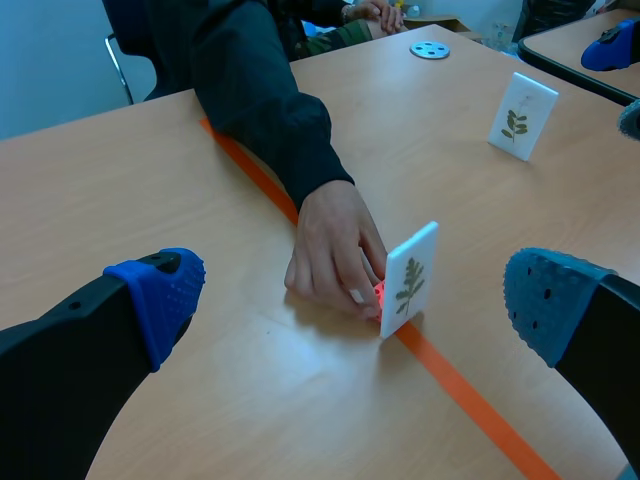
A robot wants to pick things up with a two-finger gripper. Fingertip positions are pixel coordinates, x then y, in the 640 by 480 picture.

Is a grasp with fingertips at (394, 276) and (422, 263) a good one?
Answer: No

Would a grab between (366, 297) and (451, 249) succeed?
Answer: Yes

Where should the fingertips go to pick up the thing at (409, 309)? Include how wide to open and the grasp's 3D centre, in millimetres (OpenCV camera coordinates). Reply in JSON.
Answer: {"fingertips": [[375, 248], [444, 285]], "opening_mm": 60, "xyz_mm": [66, 14, 304]}

